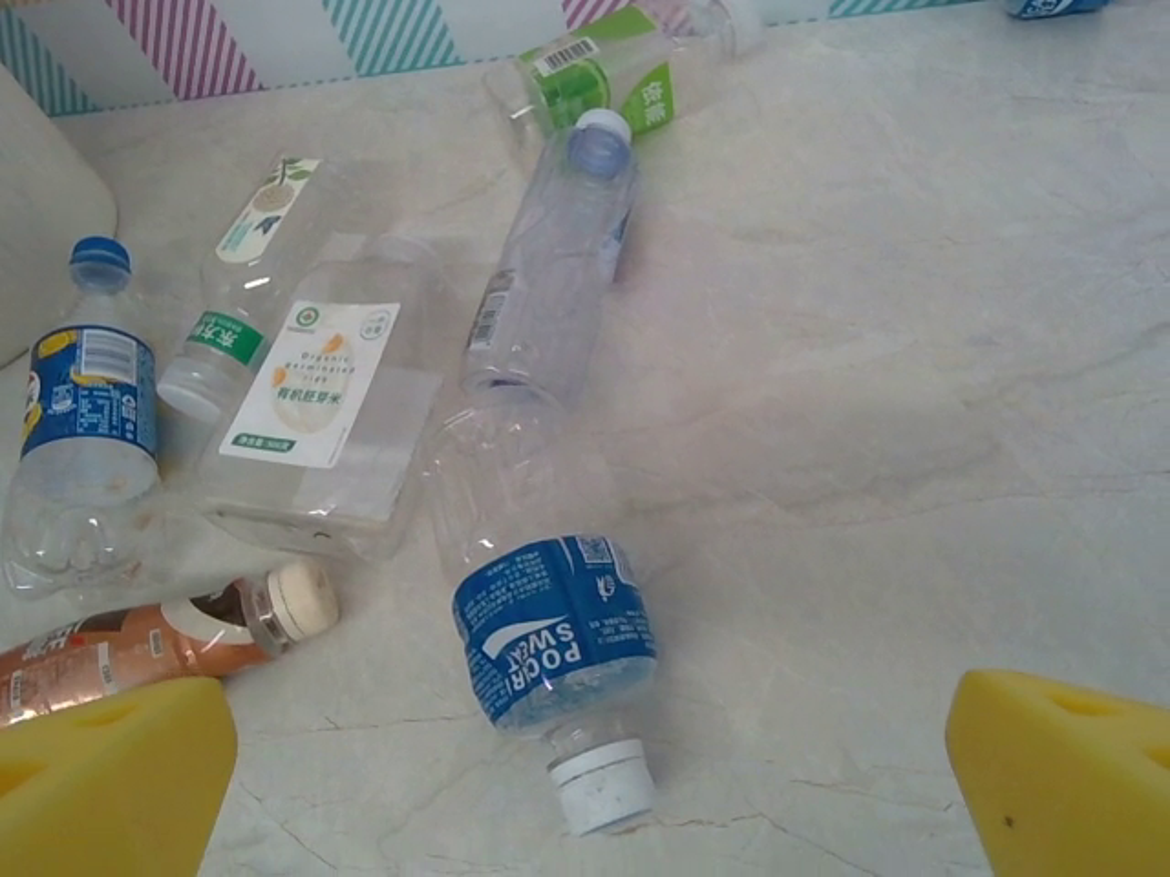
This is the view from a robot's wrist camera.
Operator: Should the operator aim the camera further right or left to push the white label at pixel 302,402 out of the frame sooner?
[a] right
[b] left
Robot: a
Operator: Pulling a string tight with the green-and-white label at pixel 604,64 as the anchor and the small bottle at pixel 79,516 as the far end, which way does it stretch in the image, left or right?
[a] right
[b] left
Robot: b
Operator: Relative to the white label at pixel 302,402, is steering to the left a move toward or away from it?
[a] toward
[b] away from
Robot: a
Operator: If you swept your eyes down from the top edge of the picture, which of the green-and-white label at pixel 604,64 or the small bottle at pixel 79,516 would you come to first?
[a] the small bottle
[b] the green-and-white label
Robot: b
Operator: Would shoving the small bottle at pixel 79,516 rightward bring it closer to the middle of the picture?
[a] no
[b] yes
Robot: b
